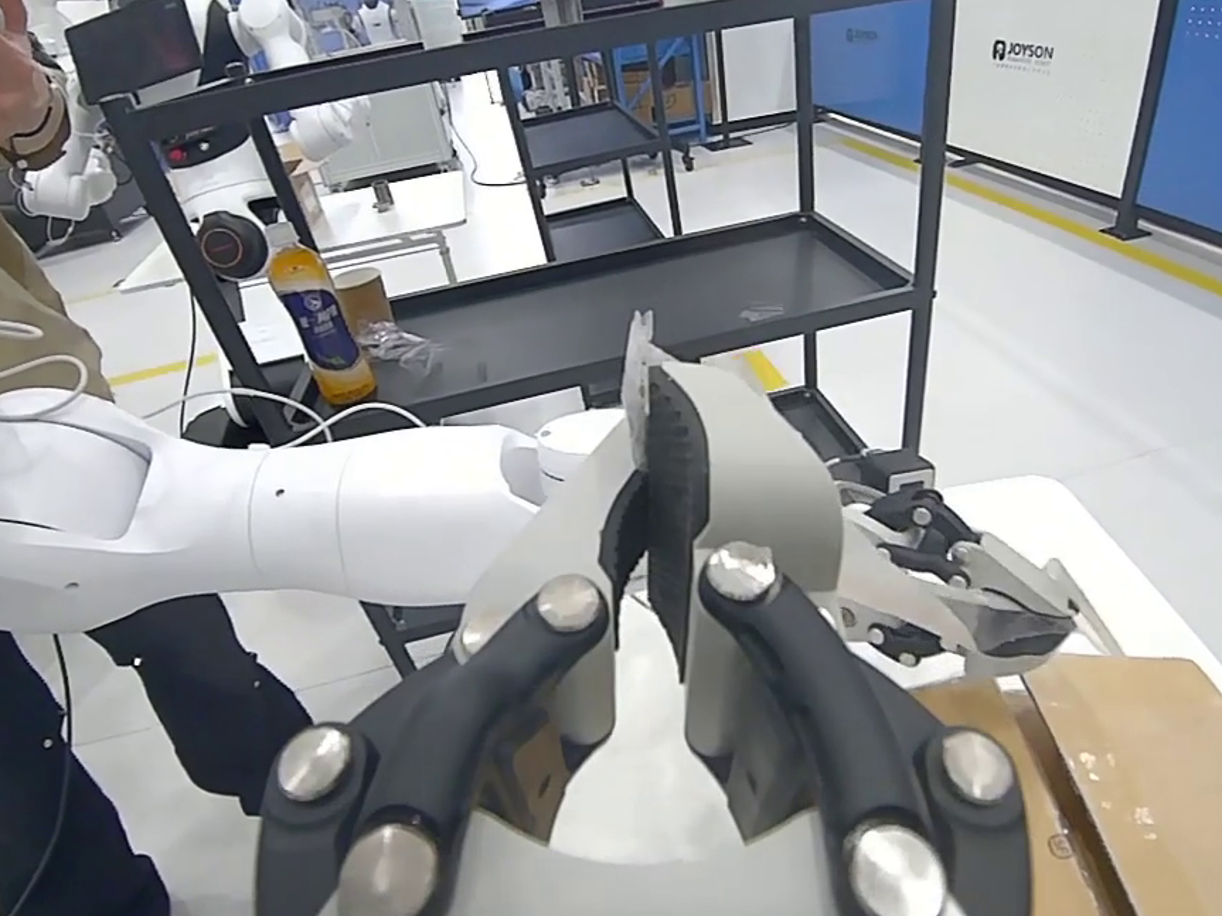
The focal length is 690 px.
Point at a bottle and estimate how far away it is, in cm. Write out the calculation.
Location: (316, 316)
Edges: (284, 248), (357, 404)
Size in the image = √((357 − 284)² + (404 − 248)²) = 172 px
Real size ≈ 18.0 cm
Depth = focal length × real size / size in the image = 690 × 18.0 / 172 = 72.2 cm
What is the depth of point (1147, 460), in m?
1.53
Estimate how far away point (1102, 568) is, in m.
0.63
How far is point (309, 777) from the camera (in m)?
0.07
